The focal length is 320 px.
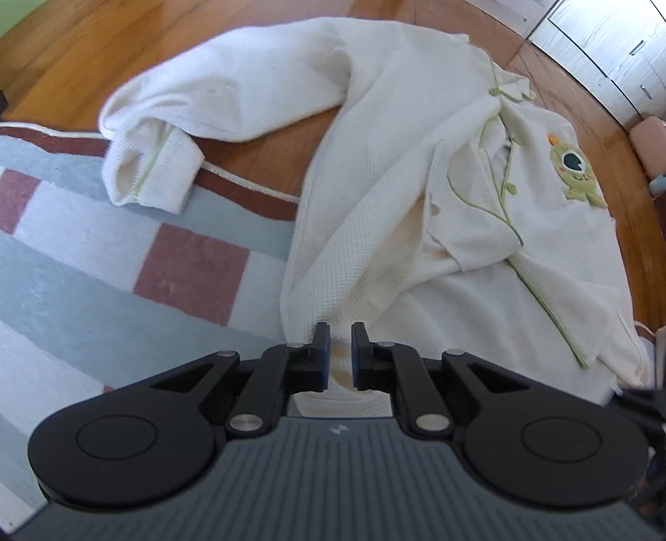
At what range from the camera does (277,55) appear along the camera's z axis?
279 mm

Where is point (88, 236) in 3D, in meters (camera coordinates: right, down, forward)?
(-0.174, -0.023, 0.174)

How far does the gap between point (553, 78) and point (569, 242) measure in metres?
0.745

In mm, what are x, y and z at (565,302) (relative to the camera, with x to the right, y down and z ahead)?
(244, 35, 264)

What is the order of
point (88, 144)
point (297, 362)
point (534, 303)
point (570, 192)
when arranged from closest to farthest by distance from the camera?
point (297, 362)
point (88, 144)
point (534, 303)
point (570, 192)

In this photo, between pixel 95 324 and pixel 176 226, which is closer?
pixel 95 324

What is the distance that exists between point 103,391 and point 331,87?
329 millimetres

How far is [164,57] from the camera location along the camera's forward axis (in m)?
0.248

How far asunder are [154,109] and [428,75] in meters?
0.322

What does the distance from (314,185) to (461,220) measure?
12.8 centimetres

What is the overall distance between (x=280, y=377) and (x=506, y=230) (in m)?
0.252

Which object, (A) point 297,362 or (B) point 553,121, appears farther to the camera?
(B) point 553,121

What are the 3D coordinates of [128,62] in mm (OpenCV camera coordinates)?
(-226, -226, 234)

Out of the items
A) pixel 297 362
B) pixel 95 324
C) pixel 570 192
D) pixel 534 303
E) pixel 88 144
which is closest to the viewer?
pixel 297 362

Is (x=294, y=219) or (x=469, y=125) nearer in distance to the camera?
(x=294, y=219)

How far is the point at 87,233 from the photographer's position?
0.174 meters

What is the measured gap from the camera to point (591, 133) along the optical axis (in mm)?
574

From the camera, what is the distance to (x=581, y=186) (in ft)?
1.115

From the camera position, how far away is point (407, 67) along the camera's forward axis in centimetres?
32.2

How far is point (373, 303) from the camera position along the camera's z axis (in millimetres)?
207

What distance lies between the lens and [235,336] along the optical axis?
186mm

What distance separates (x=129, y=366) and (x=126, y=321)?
2.9 centimetres

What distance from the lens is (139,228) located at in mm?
189
